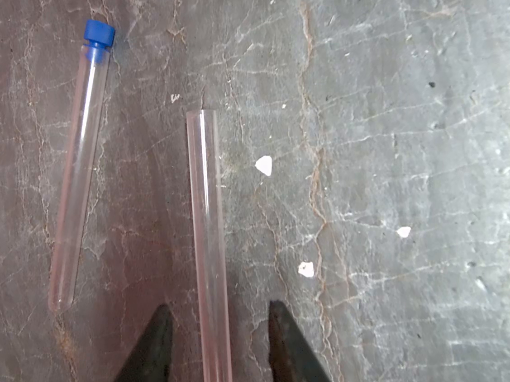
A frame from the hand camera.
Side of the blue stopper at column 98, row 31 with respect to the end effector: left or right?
left
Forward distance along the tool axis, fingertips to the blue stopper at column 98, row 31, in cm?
11.9cm
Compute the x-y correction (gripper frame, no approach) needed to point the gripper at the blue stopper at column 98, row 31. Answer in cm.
7.0cm to the left; 6.4cm up
